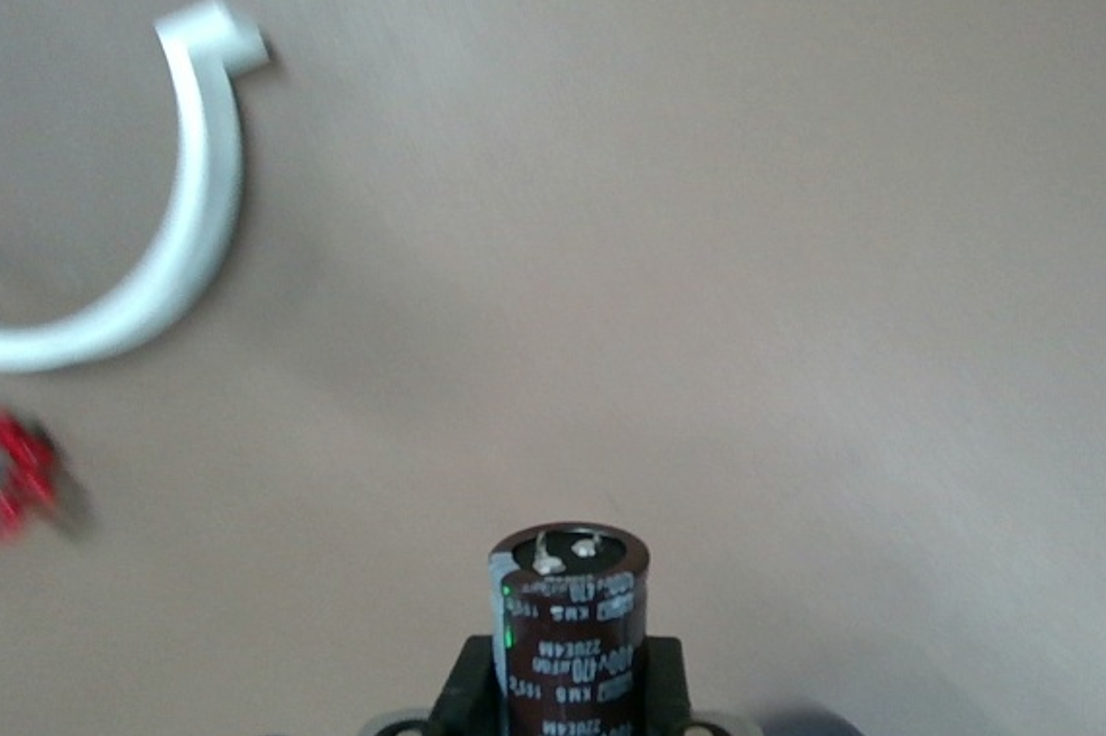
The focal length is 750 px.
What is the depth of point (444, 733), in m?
0.120
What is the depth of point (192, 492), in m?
0.303
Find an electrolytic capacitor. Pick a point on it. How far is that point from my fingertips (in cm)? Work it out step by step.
Where the fingertips would meet: at (571, 706), depth ~ 16.4 cm
Electrolytic capacitor: at (566, 655), depth ~ 13.5 cm
Ahead = object depth - fingertip depth = 13.5 - 16.4 = -2.9 cm
Right of the fingertips ~ 0.1 cm
Down from the fingertips ~ -2.0 cm
Straight-line distance = sqrt(ahead**2 + right**2 + down**2) = sqrt((-2.9)**2 + 0.1**2 + (-2.0)**2) = 3.5 cm
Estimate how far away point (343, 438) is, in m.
0.300
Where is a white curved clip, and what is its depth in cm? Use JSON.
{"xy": [177, 241], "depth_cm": 26.3}
